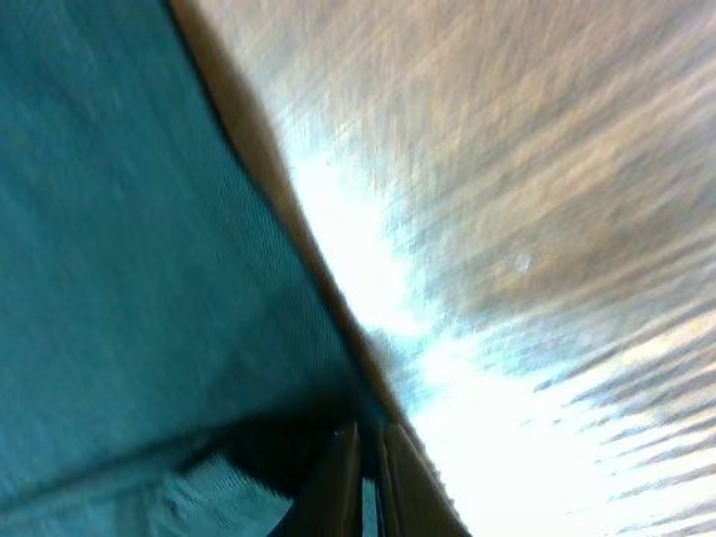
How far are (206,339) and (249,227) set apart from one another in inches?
1.48

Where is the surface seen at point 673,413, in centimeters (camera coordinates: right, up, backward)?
(6.5, -3.0, -9.6)

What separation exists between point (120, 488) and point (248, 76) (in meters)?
0.154

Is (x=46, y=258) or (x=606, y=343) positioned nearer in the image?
(x=606, y=343)

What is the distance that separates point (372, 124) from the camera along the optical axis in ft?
0.338

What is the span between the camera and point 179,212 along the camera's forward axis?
0.127 meters

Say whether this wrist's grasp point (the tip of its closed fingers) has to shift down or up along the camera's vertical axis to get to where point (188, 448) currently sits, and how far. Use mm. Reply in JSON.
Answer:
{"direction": "down", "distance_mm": 23}

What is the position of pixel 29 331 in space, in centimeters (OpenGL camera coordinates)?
(-11.5, -2.2, -17.3)

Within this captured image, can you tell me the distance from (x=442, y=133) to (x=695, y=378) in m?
0.070

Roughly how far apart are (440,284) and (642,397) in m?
0.048

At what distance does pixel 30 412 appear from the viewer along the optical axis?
18.9 cm

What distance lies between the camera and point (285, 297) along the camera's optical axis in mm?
122

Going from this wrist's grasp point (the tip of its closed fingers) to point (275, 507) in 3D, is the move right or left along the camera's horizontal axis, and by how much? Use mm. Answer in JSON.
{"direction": "left", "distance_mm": 28}

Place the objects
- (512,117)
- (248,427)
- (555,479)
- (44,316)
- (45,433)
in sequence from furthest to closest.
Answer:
1. (45,433)
2. (44,316)
3. (248,427)
4. (555,479)
5. (512,117)

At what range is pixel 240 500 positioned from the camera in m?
0.150

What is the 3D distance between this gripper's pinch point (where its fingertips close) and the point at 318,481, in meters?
0.029

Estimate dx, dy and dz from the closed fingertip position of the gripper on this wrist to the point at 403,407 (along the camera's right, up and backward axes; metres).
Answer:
(0.008, -0.001, -0.029)

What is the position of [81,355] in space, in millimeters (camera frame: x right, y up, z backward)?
(-92, -29, -165)

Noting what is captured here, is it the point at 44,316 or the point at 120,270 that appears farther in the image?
the point at 44,316

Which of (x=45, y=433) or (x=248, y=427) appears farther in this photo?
(x=45, y=433)

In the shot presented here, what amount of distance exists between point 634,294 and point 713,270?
1.4 cm

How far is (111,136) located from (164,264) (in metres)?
0.036

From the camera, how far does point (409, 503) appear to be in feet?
0.202

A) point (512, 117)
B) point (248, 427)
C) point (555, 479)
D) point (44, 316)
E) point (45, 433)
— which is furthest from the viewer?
point (45, 433)

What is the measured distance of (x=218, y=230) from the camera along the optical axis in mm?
124

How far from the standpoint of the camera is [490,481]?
0.393 feet

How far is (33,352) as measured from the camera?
17.6 centimetres
